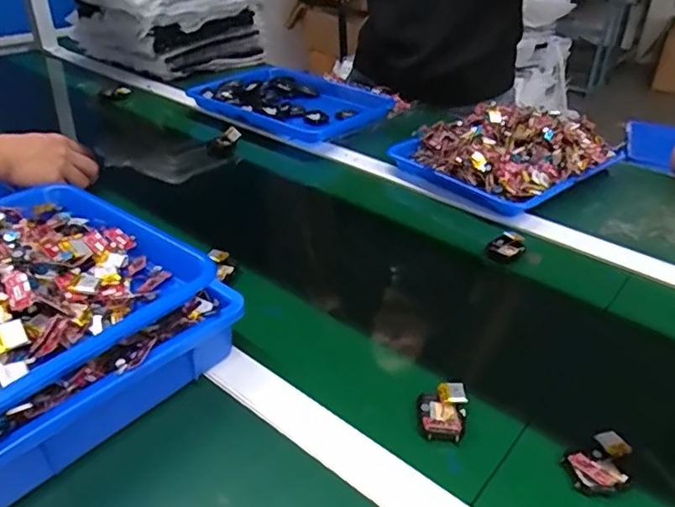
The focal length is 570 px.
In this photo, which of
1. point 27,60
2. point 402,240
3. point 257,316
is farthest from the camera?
point 27,60

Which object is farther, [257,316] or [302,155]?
[302,155]

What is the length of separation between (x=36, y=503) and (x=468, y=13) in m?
0.96

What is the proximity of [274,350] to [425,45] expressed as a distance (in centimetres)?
73.6

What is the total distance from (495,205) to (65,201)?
0.50m

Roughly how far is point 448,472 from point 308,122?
681mm

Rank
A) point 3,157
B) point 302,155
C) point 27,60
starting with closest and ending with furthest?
point 3,157
point 302,155
point 27,60

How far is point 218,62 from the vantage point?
1.23 m

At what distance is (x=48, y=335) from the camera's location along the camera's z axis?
0.38 metres

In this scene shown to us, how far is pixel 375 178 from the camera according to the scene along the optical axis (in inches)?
33.59

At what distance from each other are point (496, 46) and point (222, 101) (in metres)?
0.51

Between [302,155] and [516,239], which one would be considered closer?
[516,239]

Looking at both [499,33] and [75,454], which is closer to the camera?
[75,454]

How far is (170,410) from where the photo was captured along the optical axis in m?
0.46

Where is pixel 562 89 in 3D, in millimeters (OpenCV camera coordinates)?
(706, -516, 1778)

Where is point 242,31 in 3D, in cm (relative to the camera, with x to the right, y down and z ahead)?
(-20.9, -48.8, 124.3)

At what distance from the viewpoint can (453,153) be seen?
0.80 metres

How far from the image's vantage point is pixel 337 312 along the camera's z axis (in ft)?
4.48

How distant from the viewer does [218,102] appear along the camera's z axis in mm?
1012

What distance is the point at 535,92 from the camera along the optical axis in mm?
1553

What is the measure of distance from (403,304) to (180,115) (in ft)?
2.36

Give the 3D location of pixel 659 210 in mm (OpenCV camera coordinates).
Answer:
(440, -59, 773)

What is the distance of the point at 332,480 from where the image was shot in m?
0.42
